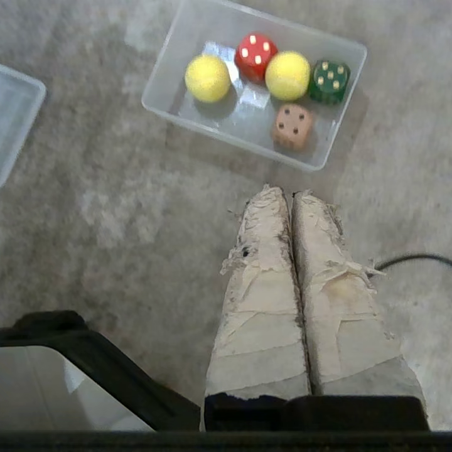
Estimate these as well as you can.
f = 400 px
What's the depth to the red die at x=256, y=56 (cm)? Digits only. 56.1
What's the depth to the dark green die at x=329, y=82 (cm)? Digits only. 55.0
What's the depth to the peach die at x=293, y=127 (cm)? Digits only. 55.0
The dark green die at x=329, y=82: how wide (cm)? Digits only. 5.0
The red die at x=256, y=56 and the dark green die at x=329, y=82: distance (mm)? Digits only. 108
